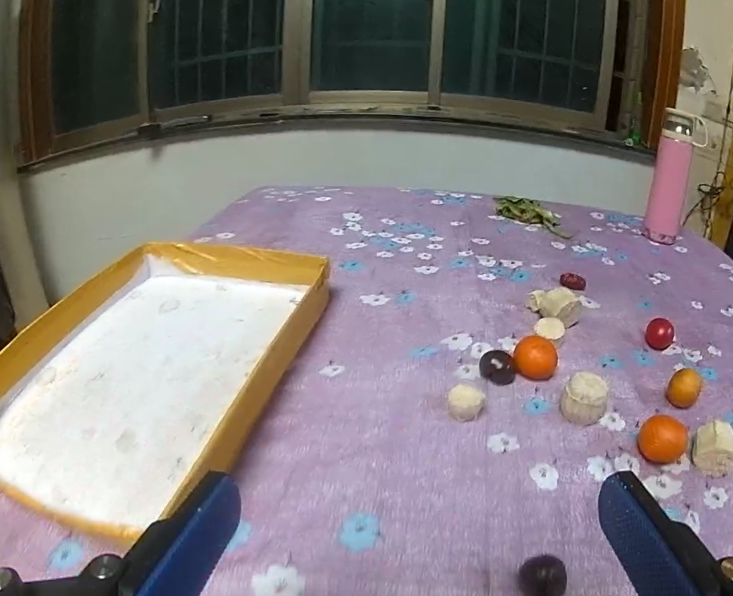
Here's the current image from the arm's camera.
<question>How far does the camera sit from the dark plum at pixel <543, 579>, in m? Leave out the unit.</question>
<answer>0.150</answer>
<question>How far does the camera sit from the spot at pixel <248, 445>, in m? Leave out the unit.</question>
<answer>0.254</answer>
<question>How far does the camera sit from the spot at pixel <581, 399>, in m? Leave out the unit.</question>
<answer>0.255</answer>
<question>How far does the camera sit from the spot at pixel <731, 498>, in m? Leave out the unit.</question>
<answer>0.183</answer>
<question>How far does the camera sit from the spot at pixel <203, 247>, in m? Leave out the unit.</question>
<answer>0.437</answer>
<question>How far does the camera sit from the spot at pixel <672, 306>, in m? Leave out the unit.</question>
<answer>0.414</answer>
